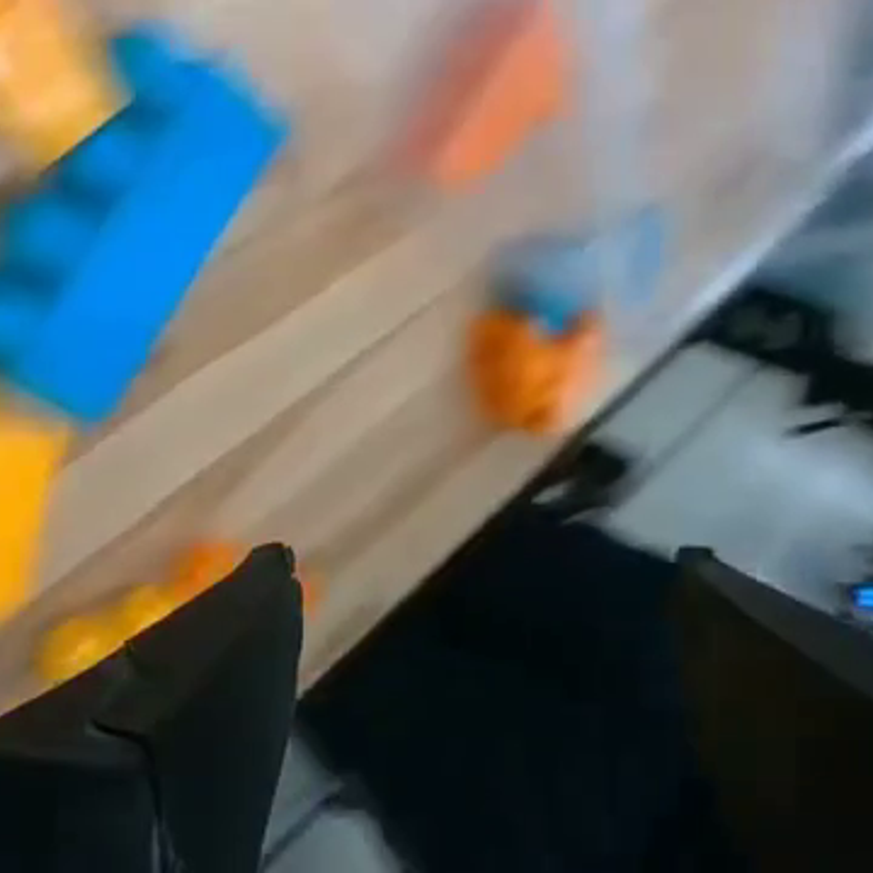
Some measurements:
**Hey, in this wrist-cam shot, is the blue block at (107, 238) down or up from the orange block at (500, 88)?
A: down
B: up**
A

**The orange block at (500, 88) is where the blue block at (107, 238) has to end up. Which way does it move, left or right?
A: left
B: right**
B

